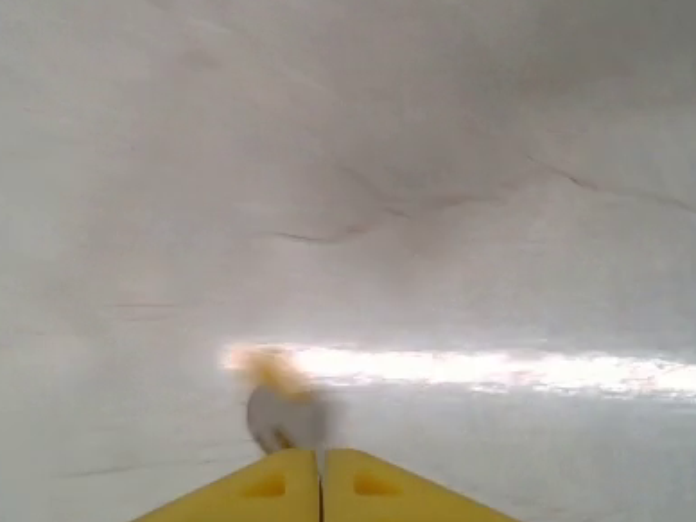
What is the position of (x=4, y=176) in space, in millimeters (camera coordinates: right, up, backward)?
(-97, 24, -193)

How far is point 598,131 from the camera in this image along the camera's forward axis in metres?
0.143

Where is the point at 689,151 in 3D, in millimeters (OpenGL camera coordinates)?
(67, 21, -140)

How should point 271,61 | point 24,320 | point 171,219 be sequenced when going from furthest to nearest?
point 24,320 → point 171,219 → point 271,61

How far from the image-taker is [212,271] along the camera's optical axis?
18.3cm

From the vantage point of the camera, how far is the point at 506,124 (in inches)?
5.83

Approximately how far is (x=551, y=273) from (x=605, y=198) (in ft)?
0.066

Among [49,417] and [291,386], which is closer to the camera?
[291,386]

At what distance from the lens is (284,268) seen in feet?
0.579

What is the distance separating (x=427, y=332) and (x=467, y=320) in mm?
10

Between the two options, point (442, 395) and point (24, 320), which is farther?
point (24, 320)

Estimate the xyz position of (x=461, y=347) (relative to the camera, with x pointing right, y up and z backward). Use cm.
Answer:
(2.7, -2.0, -17.0)

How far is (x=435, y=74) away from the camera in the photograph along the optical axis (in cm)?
14.9

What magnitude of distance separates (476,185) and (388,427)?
0.224ft

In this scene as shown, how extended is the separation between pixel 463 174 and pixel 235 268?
2.50 inches

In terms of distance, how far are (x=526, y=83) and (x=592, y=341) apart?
5.9 centimetres

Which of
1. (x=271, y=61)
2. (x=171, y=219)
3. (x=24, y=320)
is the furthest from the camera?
(x=24, y=320)

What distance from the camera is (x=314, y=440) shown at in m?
0.193

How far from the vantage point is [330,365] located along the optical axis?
18.3cm

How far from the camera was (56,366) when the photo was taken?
0.699ft

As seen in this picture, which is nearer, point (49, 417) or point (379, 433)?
point (379, 433)

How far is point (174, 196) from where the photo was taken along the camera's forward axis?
0.179 meters

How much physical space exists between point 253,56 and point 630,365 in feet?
0.357
